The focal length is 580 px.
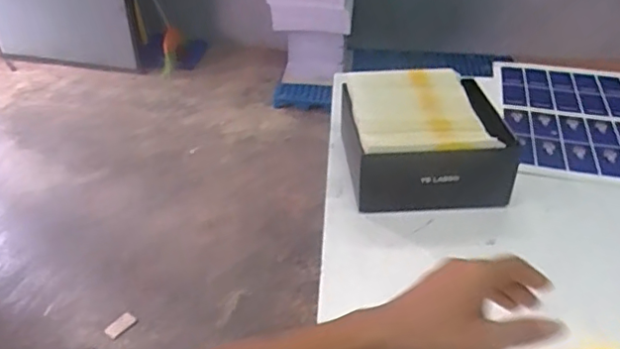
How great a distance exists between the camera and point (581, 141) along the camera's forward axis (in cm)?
102.4

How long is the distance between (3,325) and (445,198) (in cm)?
145.6

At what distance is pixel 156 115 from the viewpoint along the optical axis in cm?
243.6

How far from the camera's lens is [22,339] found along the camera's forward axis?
5.527ft

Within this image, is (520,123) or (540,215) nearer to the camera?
(540,215)

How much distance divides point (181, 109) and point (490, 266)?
7.104 ft

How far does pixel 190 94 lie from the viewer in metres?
2.529

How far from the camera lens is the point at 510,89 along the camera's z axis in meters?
1.177

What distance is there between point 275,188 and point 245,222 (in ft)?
0.606

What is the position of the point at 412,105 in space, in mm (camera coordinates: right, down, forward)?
(156, -105, 883)

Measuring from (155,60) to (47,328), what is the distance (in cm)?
148.7

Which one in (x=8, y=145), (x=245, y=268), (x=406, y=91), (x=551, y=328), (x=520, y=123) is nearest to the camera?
(x=551, y=328)

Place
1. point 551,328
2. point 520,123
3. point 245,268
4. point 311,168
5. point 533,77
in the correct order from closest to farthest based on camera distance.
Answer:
point 551,328, point 520,123, point 533,77, point 245,268, point 311,168

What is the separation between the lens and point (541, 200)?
86.5 cm

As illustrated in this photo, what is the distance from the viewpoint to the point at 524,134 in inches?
41.19

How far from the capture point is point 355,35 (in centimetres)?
254.8

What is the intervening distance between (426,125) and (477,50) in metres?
1.935

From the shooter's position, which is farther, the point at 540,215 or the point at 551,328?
the point at 540,215

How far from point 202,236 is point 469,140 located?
1251mm

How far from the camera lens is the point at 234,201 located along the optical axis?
204.3cm

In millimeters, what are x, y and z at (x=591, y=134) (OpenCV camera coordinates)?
(507, -72, 1046)

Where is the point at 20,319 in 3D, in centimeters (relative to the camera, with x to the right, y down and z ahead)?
(-85.3, 42.7, 171.2)

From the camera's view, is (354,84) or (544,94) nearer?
(354,84)
